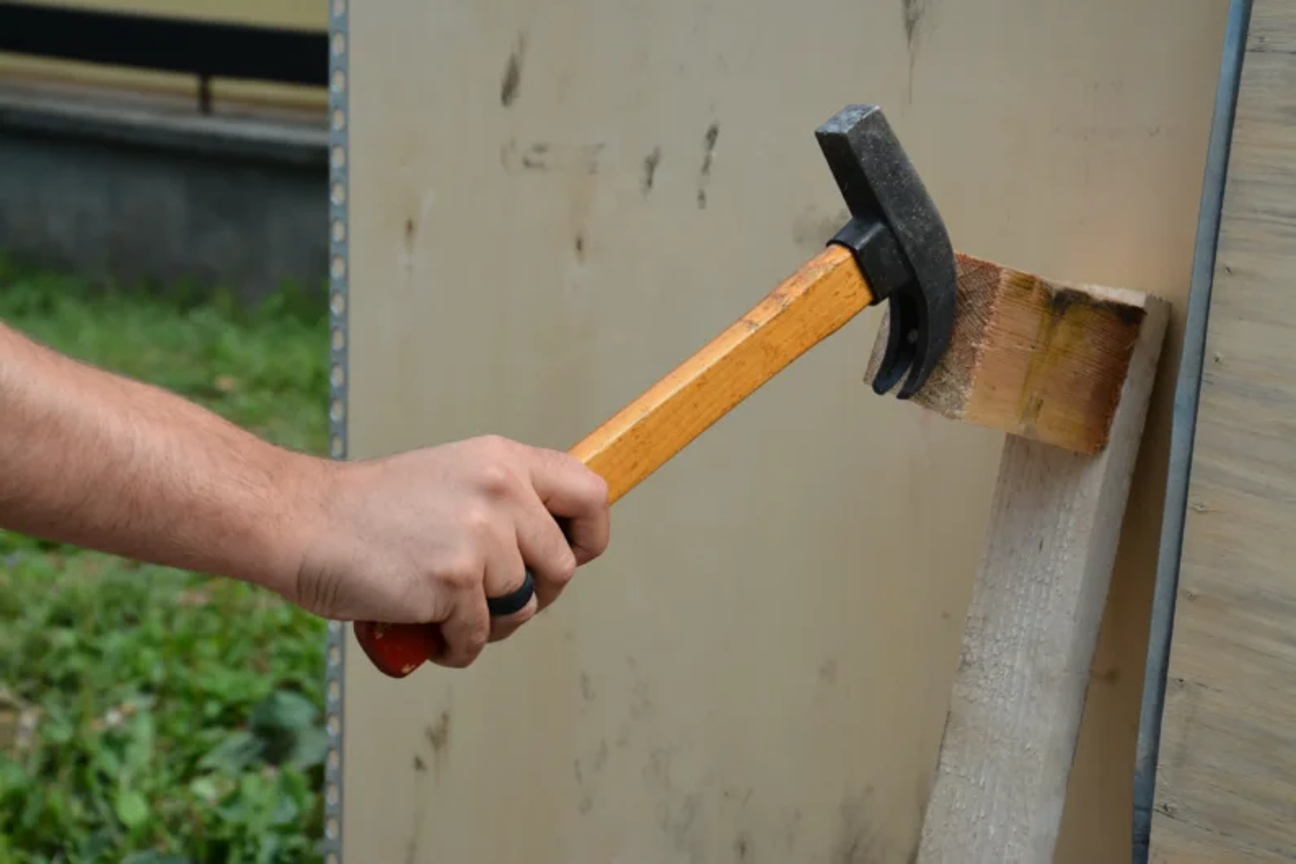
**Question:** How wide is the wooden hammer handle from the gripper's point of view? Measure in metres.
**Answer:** 0.025

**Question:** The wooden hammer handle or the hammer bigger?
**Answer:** hammer

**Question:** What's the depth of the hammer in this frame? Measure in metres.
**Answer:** 0.850

